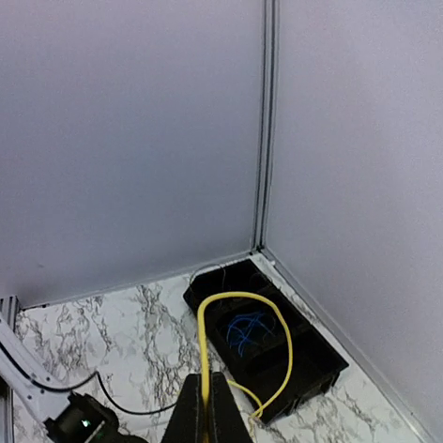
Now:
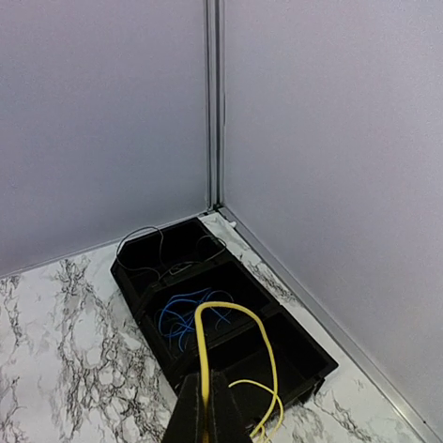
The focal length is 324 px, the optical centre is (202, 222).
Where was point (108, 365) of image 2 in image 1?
[184, 365]
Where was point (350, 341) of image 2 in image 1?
[359, 353]
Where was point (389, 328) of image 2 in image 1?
[386, 342]
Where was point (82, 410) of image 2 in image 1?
[166, 397]
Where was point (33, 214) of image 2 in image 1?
[115, 247]
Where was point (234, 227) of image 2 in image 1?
[273, 265]
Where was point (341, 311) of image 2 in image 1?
[353, 331]
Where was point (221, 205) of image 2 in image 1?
[263, 246]
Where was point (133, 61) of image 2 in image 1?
[205, 134]
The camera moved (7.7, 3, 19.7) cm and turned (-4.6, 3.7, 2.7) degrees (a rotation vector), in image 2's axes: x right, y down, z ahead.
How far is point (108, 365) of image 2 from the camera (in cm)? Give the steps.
Same point in image 1: (184, 365)
Lens distortion: too large to triangulate
Depth ~ 43.9 cm
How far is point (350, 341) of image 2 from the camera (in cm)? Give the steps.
Same point in image 1: (359, 353)
Lens distortion: too large to triangulate
Depth ~ 46.6 cm
